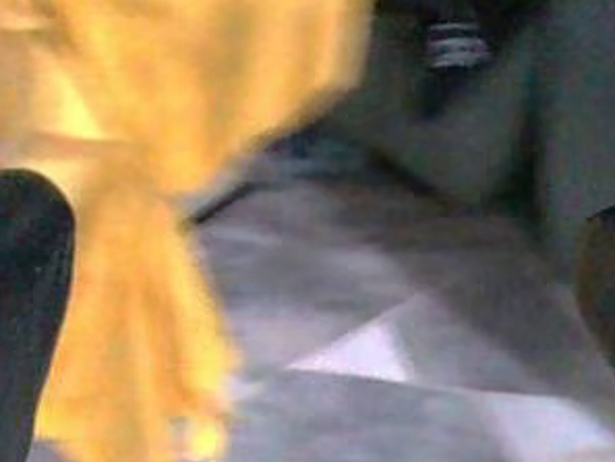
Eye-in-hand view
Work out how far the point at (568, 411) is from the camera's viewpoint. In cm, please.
96.4 cm
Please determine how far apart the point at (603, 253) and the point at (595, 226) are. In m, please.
0.004 m
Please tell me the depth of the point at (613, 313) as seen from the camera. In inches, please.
3.8 in
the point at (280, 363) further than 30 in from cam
yes
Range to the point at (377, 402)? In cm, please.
96.7 cm
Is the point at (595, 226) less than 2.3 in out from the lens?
no
